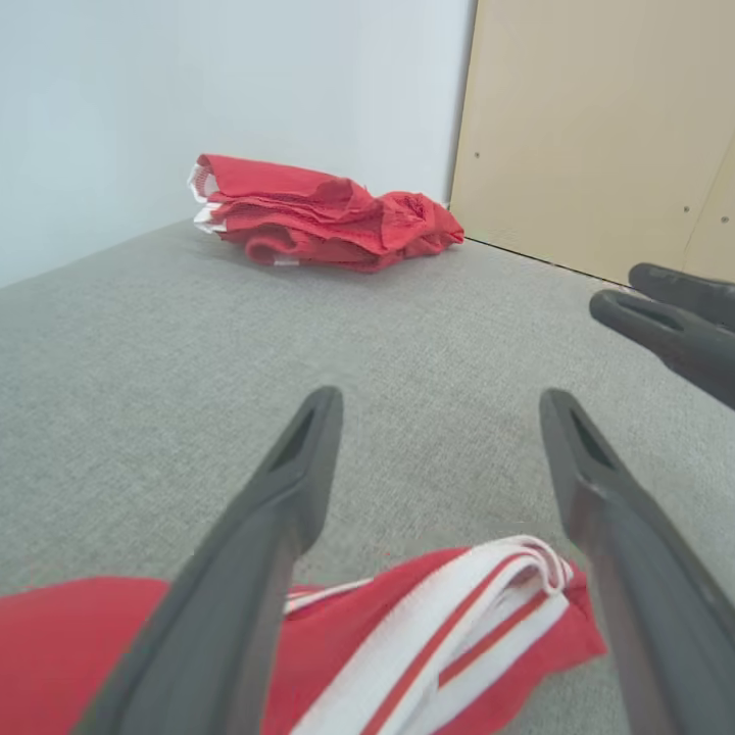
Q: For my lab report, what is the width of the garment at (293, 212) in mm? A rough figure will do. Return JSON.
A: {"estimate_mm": 60}
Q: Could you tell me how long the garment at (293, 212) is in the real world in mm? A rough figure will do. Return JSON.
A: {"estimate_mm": 202}
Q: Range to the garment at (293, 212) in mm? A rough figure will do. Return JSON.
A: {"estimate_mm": 333}
